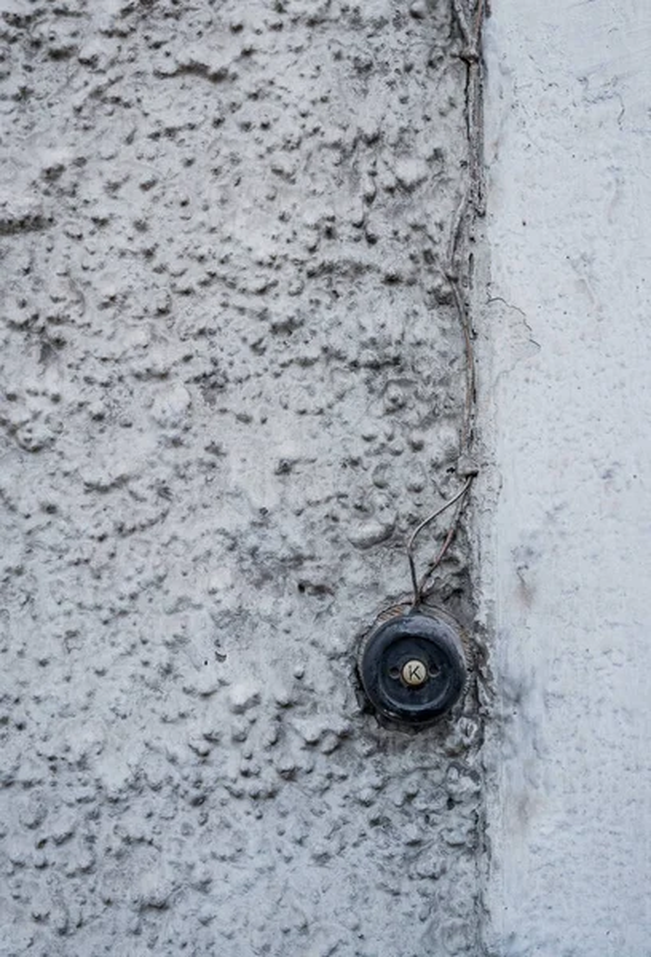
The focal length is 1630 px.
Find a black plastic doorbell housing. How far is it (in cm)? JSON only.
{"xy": [412, 665], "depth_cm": 85.6}
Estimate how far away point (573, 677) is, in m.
0.85
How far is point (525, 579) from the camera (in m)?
0.86
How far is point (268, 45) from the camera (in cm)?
88.9
